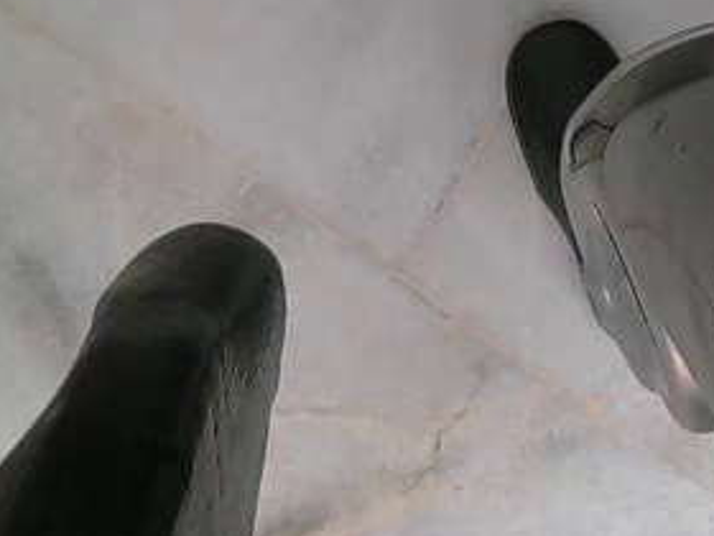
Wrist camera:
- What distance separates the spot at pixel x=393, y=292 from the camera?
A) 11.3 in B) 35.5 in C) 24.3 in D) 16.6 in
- C)
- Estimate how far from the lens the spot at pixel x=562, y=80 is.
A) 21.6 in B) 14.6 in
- A)
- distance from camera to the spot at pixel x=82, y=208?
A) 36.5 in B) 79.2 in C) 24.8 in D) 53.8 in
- C)
